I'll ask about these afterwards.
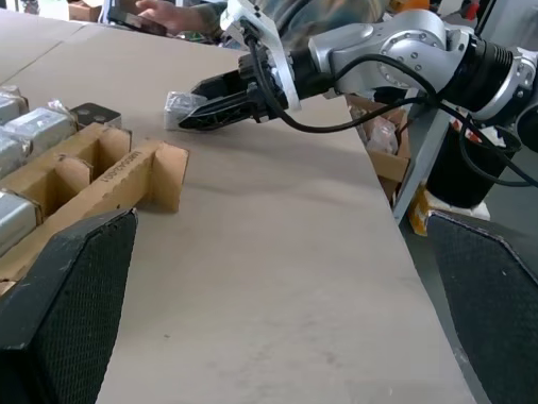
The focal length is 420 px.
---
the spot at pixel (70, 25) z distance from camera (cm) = 56.8
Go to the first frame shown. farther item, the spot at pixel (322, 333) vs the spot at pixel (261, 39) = spot at pixel (261, 39)
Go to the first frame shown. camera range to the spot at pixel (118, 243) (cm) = 8.9
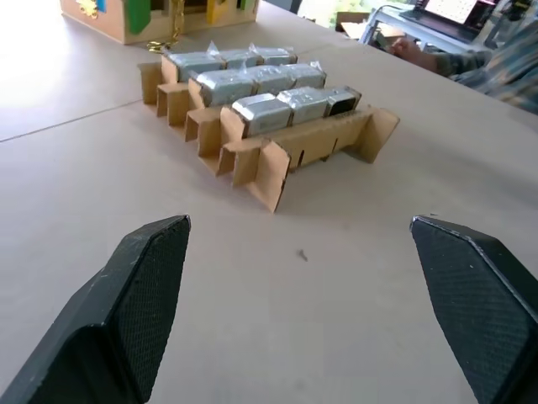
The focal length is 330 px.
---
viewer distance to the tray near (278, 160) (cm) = 21.5
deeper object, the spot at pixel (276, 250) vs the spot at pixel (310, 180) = spot at pixel (310, 180)
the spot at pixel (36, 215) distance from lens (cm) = 17.9
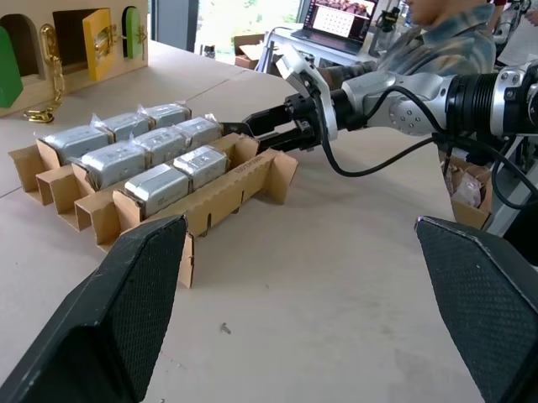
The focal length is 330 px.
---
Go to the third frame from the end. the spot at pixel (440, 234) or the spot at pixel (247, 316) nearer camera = spot at pixel (440, 234)
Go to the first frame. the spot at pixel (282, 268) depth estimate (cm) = 27.3
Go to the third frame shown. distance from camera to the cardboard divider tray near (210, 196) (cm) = 25.2
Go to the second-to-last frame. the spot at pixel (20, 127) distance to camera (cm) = 22.7
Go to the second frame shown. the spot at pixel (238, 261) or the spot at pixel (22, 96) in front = spot at pixel (238, 261)
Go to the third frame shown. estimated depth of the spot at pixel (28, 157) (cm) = 25.1
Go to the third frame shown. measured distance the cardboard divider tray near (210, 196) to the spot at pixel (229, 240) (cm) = 4.1
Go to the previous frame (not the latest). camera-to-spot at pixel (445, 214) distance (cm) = 27.6
